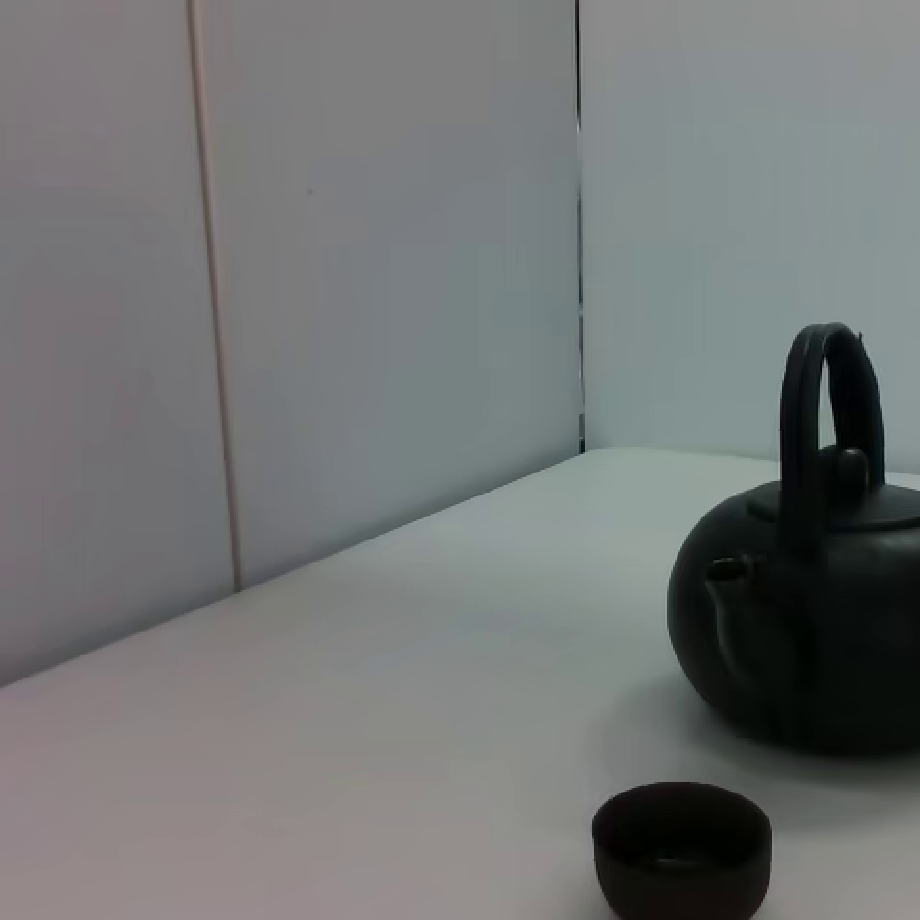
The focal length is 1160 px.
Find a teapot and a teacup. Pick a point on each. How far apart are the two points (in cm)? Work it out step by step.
Teapot: pixel (844, 612), depth ≈ 39.8 cm
Teacup: pixel (681, 848), depth ≈ 36.1 cm
Offset across the image ≈ 8.9 cm
Depth offset = 39.8 − 36.1 = 3.7 cm
Straight-line distance = √(offset across the image² + depth offset²) = √(8.9² + 3.7²) = 9.6 cm
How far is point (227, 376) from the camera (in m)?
0.61
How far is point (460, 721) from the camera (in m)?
0.47
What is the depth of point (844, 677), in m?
0.40
